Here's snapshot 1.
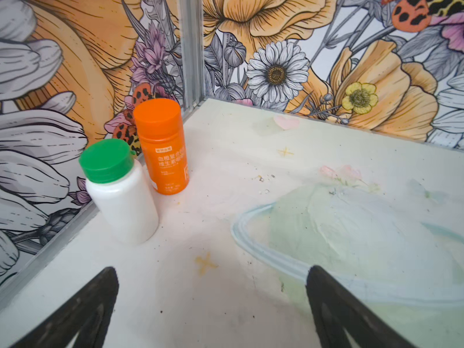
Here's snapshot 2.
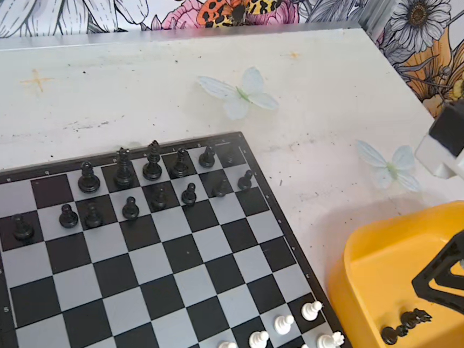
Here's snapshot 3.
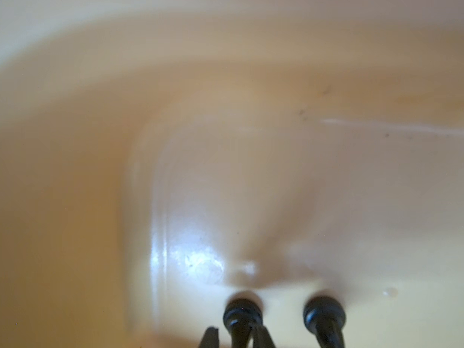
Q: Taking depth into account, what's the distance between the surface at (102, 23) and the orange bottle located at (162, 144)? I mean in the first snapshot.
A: 18.7 cm
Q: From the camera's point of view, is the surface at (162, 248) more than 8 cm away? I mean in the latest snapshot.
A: Yep
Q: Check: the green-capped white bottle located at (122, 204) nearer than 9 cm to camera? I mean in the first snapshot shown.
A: Nope
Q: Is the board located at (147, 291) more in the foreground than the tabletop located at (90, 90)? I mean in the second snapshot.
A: Yep
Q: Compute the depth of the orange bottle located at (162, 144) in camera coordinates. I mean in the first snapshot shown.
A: 20.7 cm
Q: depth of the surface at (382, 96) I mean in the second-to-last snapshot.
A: 62.8 cm
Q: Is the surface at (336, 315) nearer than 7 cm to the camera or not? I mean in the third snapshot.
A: Nope
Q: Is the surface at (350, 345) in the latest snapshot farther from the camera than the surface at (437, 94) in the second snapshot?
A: Nope
